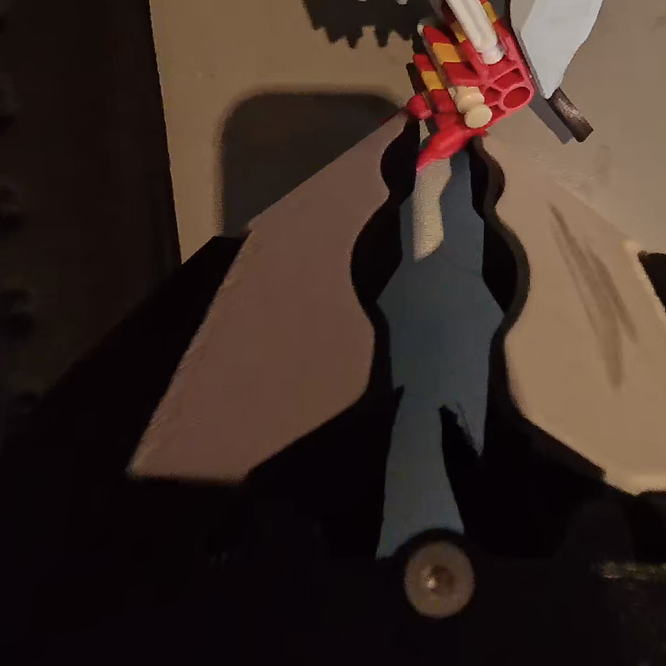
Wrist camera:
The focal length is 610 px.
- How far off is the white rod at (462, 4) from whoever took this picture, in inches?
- 4.2 inches
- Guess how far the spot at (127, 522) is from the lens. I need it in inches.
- 2.7 inches
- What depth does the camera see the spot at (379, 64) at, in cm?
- 14.7 centimeters
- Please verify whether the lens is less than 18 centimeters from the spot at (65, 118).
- Yep
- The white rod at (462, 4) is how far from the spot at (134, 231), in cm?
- 9.0 centimeters
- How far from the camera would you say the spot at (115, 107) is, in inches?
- 5.7 inches
